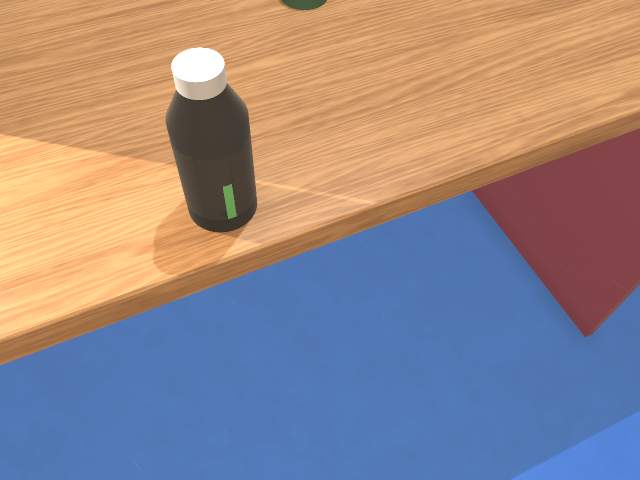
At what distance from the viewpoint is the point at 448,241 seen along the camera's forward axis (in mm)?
1263

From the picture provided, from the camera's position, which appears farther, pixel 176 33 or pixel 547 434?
pixel 547 434

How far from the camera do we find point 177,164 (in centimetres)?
38.3

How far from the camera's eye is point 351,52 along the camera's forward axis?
1.786 ft

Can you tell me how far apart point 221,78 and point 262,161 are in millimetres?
135

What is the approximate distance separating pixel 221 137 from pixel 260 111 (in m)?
0.153

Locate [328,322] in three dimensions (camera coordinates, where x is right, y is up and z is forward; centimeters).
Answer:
(1.7, -16.1, 114.6)

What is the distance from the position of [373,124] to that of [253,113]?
0.102 metres

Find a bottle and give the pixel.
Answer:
(211,142)

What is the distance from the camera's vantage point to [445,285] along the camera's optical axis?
1.200 metres

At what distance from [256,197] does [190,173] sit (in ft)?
0.224

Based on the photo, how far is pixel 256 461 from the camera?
3.265 feet

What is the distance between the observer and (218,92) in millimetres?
338

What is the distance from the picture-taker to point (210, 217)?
0.411 metres

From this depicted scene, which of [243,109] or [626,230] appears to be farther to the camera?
[626,230]

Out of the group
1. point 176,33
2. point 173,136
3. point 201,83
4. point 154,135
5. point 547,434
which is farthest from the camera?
point 547,434

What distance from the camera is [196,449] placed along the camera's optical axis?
1.004 meters

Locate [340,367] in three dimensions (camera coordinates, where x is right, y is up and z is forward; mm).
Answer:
(38, -238, 1094)
